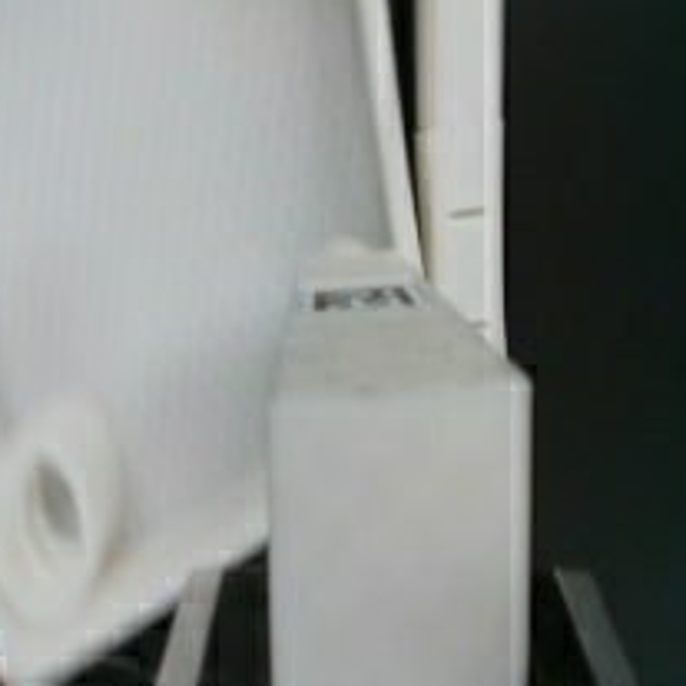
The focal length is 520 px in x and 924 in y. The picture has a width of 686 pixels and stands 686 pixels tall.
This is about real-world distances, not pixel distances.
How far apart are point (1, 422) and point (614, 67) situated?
0.227 m

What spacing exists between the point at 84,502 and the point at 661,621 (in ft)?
0.712

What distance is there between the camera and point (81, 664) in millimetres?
201

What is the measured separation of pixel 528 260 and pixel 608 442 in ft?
0.168

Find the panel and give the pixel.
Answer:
[164, 233]

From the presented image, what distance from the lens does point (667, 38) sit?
0.181 m

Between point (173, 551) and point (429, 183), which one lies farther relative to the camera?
point (173, 551)

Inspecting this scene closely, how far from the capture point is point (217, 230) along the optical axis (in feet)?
0.601

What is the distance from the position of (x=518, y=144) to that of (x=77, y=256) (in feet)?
0.507

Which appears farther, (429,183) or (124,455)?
(124,455)

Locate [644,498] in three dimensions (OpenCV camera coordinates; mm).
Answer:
(116, 34, 199)

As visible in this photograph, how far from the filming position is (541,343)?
7.53 inches

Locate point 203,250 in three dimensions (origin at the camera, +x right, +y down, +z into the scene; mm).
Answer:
(-48, -18, 184)

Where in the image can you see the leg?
[396,465]

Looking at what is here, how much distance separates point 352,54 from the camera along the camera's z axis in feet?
0.583

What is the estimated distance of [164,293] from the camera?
0.607 feet

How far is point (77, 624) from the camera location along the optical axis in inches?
7.53

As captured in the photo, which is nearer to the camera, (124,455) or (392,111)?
(392,111)

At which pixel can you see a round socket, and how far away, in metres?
[48,518], 0.188 metres

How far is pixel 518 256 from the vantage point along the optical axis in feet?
0.615
